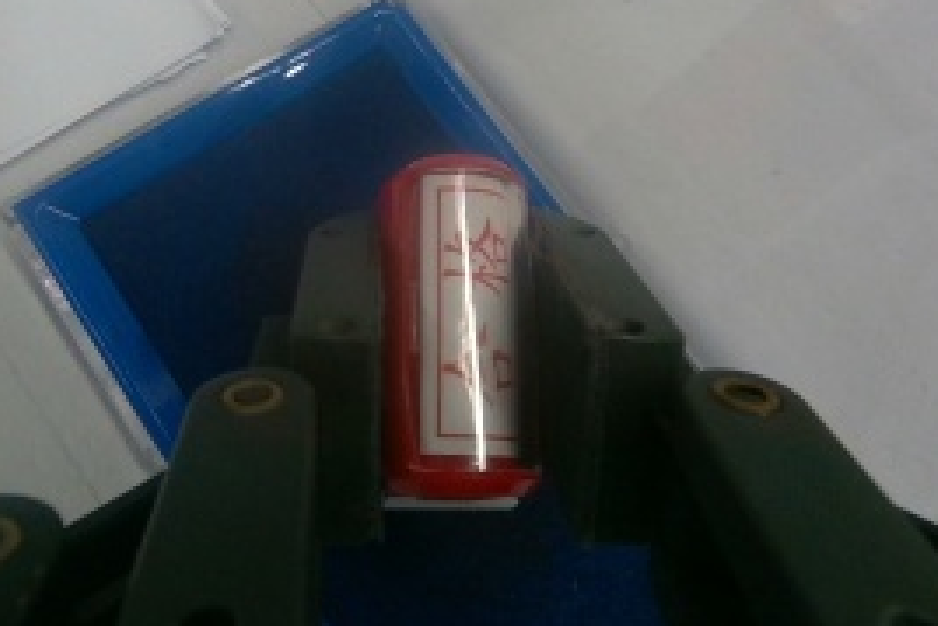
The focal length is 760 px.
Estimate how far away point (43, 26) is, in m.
0.160
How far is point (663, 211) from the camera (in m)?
0.163
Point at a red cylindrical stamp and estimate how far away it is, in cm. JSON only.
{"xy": [453, 204], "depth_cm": 9.4}
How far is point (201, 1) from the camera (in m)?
0.166
